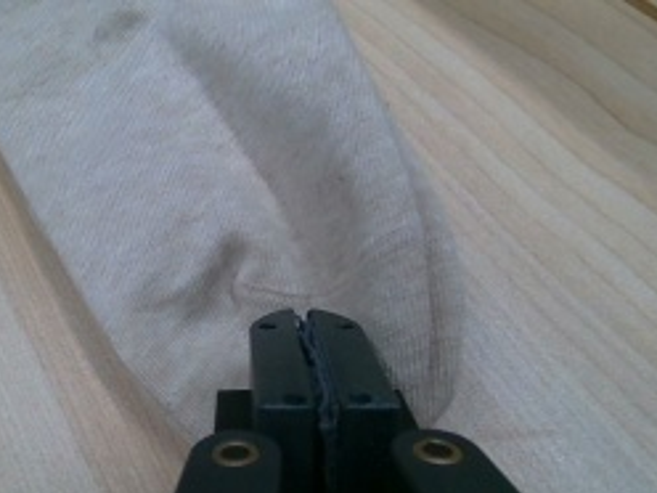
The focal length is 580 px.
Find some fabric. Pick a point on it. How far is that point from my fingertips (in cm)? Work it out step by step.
Where the fingertips would meet: pixel (299, 351), depth ≈ 11.2 cm
Fabric: pixel (205, 152), depth ≈ 12.0 cm
Ahead = object depth - fingertip depth = 12.0 - 11.2 = 0.8 cm
Right of the fingertips ≈ -1.9 cm
Down from the fingertips ≈ -4.1 cm
Total distance = sqrt(ahead^2 + right^2 + down^2) = sqrt(0.8^2 + (-1.9)^2 + (-4.1)^2) = 4.6 cm
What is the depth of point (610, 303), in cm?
11.9
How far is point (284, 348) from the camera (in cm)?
8.4
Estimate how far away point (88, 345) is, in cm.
12.2
